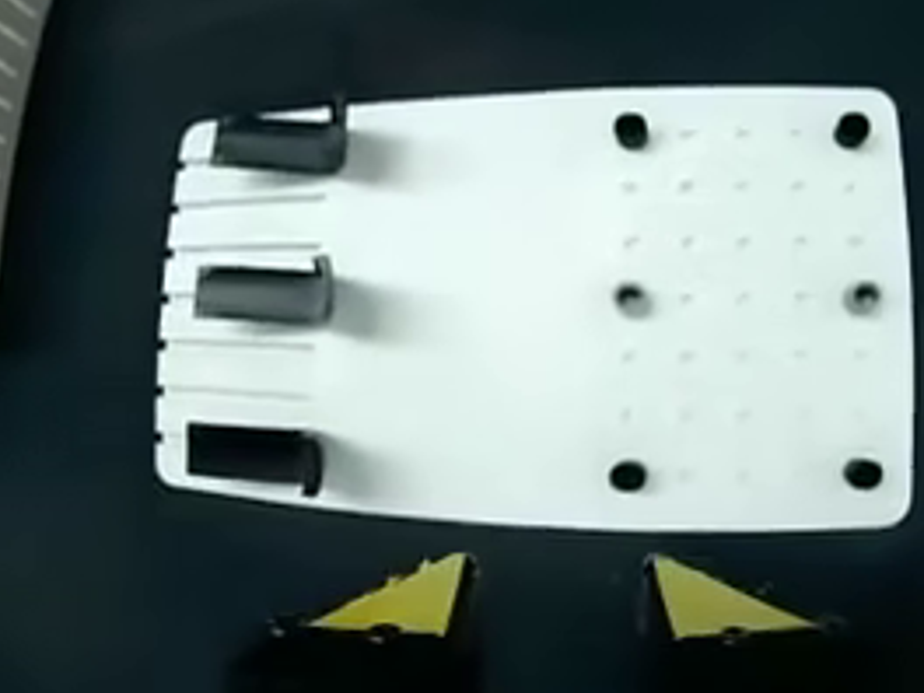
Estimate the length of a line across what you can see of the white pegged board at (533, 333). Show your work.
Physical span ≈ 15.8 cm
Edges: (533, 96), (533, 526)
Span in the image = 526 - 96 = 430 px
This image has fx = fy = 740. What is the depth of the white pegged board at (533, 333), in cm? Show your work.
Distance = focal length * physical span / span in the image = 740 * 15.8 / 430 = 27.2 cm
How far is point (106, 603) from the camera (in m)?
0.281
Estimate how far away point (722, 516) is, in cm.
23.9
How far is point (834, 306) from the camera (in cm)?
24.3
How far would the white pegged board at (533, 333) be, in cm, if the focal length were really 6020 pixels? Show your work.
Distance = focal length * physical span / span in the image = 6020 * 15.8 / 430 = 221.2 cm
